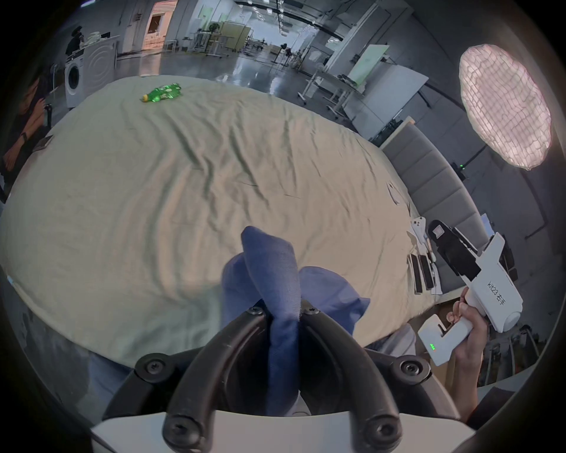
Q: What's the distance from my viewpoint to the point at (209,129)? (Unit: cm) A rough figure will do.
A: 41 centimetres, roughly.
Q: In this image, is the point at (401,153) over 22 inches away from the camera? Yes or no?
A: yes
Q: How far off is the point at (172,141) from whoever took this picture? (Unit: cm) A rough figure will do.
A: Approximately 33 centimetres.
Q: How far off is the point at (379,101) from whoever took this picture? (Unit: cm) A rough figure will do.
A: Roughly 220 centimetres from the viewpoint.
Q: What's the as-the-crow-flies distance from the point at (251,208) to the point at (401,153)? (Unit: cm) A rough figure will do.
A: 118 centimetres or so.
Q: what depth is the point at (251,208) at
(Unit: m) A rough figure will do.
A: Looks like 0.34 metres.
